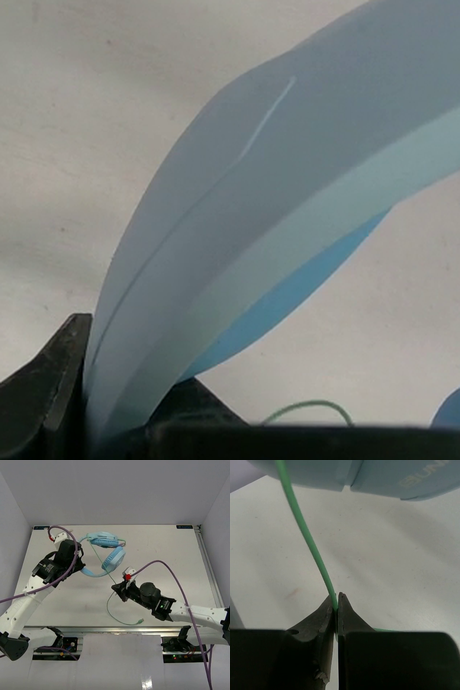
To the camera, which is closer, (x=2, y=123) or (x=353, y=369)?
(x=2, y=123)

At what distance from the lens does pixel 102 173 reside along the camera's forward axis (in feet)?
1.322

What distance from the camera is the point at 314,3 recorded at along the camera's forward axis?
48.8cm

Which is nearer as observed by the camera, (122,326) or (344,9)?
(122,326)

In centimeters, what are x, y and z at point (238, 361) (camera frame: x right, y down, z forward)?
(0.6, 10.4, 45.0)

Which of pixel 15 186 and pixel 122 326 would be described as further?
pixel 15 186

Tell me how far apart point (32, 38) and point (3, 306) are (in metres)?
0.186

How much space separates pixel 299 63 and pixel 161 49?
0.364 metres

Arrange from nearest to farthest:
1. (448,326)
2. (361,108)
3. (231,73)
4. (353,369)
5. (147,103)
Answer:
(361,108) → (147,103) → (231,73) → (353,369) → (448,326)

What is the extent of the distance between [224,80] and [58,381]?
385 mm

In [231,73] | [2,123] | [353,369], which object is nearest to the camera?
[2,123]

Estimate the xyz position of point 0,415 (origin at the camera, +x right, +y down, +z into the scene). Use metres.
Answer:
(-0.031, 0.026, 0.073)

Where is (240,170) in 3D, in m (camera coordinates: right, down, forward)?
(0.001, -0.008, 0.076)

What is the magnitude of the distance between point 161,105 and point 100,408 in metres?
0.366

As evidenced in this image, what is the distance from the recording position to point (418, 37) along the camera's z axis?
0.242 feet

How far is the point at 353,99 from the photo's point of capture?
7.2 cm

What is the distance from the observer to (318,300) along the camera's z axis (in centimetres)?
48.3

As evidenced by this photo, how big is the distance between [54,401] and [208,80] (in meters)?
0.388

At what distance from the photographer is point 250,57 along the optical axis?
460 mm

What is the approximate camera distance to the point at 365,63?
0.248 feet

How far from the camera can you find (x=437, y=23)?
74 millimetres

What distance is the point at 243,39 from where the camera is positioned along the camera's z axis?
0.457 meters
